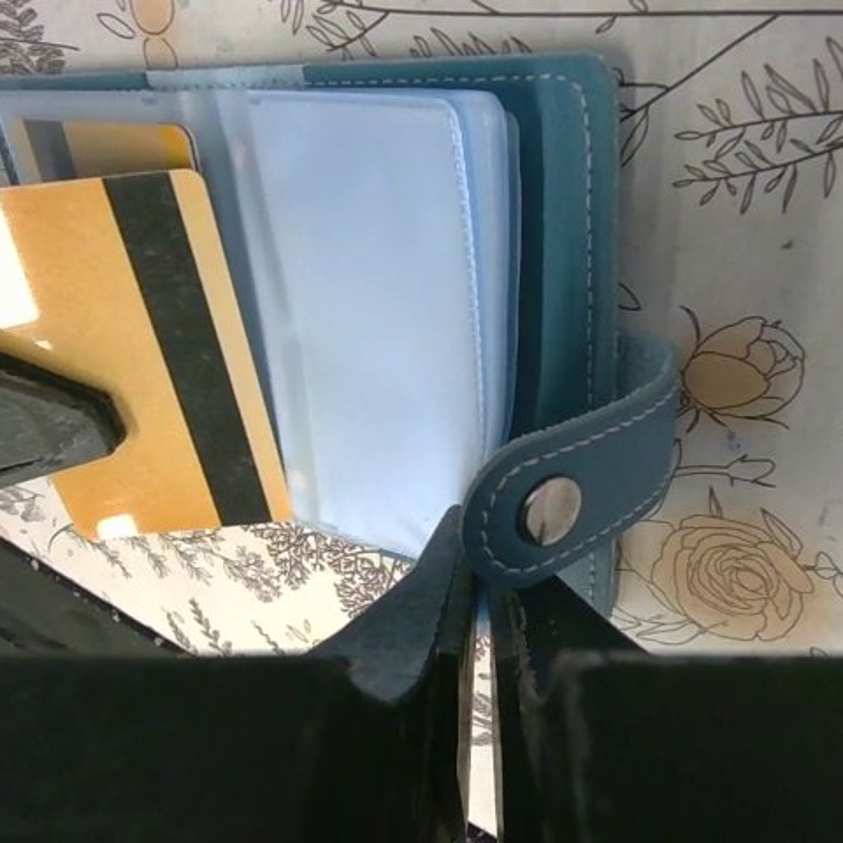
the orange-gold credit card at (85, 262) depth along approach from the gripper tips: 4.0 cm
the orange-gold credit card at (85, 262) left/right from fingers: 8.0 cm to the left
